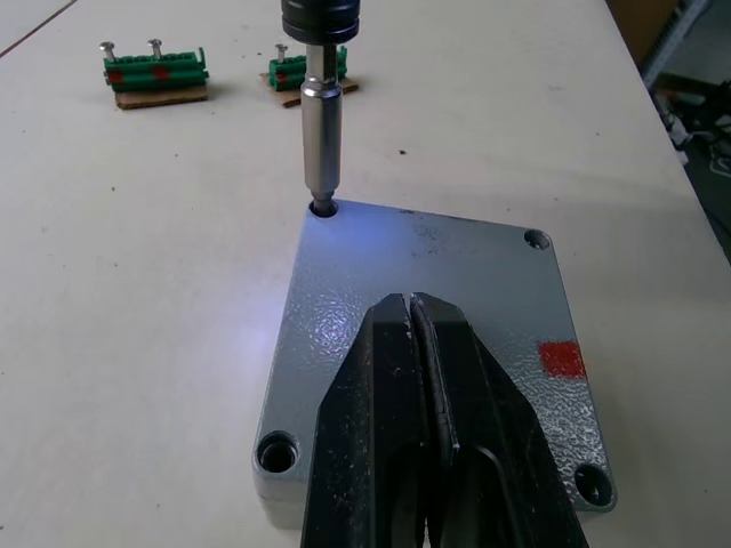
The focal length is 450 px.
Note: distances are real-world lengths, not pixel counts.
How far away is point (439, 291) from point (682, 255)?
6.75 inches

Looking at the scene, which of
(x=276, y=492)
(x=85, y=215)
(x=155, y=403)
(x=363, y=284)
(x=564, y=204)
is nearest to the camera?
(x=276, y=492)

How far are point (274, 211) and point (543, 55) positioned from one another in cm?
25.1

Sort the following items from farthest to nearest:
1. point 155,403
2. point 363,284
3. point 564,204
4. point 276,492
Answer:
point 564,204 → point 155,403 → point 363,284 → point 276,492

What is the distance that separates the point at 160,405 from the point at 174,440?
0.040 feet

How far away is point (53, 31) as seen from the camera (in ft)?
0.837

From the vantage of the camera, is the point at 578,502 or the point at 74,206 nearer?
the point at 578,502

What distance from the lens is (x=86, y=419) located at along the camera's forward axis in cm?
13.3

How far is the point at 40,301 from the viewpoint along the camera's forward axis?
154 millimetres

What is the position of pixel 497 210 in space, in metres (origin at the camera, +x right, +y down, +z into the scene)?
(0.063, -0.030, 0.215)

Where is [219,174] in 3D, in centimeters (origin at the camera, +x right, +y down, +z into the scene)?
(-6.7, -4.5, 20.4)

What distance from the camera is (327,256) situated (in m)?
0.117

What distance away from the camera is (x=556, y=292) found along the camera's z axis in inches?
4.63

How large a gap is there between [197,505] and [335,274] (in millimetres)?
76

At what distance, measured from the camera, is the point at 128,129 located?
0.701ft

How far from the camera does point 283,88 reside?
0.801 ft

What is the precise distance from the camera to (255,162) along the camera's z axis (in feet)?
0.694

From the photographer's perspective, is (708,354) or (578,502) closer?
(578,502)

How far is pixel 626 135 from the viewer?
278mm

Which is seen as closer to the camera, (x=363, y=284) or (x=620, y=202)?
(x=363, y=284)

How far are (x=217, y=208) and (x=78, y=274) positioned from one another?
0.058 m

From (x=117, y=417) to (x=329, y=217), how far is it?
0.088 metres

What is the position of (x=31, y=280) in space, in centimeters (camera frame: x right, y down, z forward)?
(-12.0, 0.3, 15.8)
